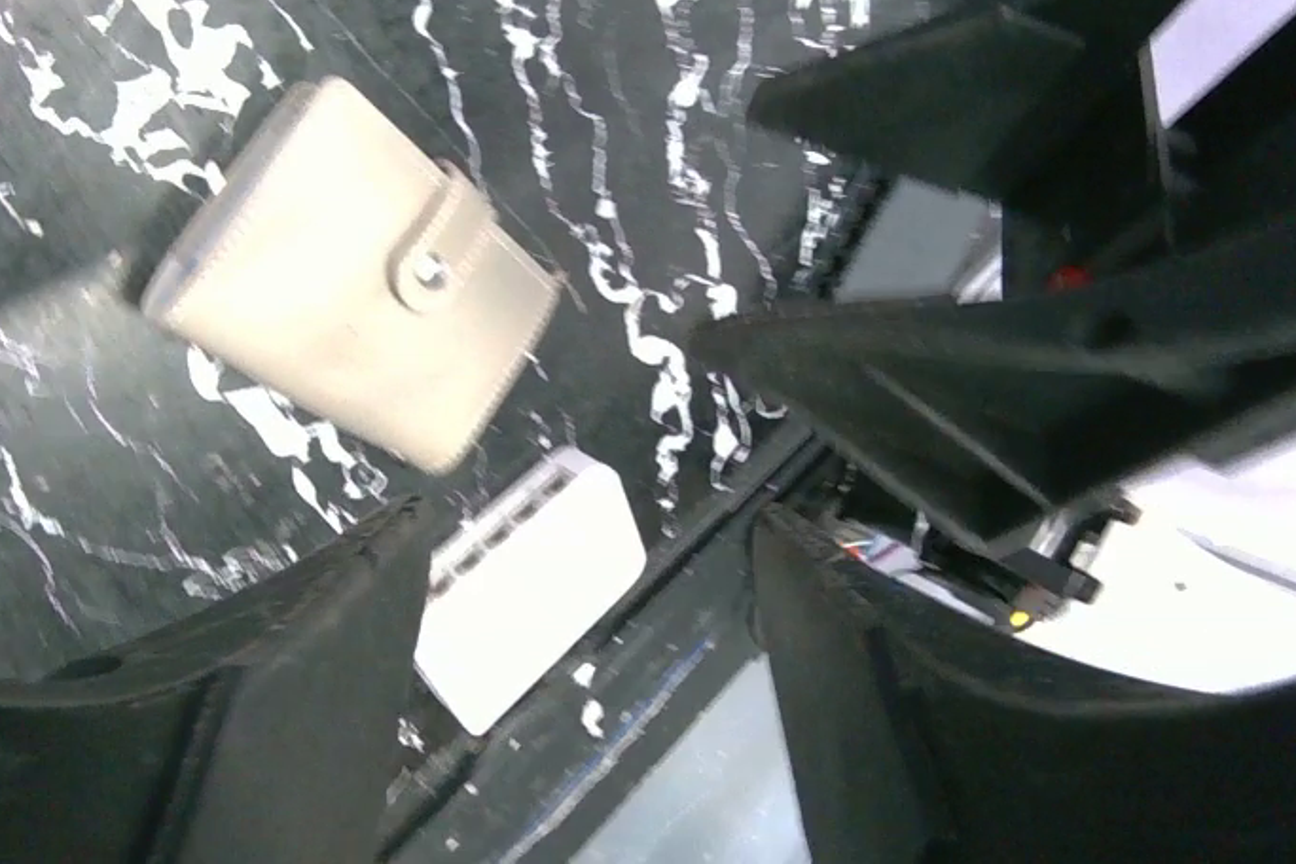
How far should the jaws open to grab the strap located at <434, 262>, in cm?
Best guess: 2.1 centimetres.
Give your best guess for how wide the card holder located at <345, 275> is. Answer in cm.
Probably around 10.5 centimetres.
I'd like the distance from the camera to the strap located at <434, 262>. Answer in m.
About 0.235 metres.
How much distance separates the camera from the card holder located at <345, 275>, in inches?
8.7 inches, roughly.
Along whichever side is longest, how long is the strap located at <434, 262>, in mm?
I make the strap located at <434, 262> about 41 millimetres.
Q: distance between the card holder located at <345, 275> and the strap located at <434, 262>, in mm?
Roughly 26 millimetres.
